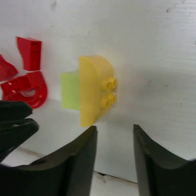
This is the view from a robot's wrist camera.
Query: Would a move to the left bring the gripper in line with the light green lego @ column 70, row 91?
Result: Yes.
Query: What is the depth value of the light green lego @ column 70, row 91?
Result: About 6.0 inches.
Query: Robot, how far forward along the approach axis is the yellow lego @ column 95, row 89 from your fingertips?
Result: About 0.8 inches.
Query: On which side, left or right, of the fingers is the yellow lego @ column 95, row 89?
Result: Left.
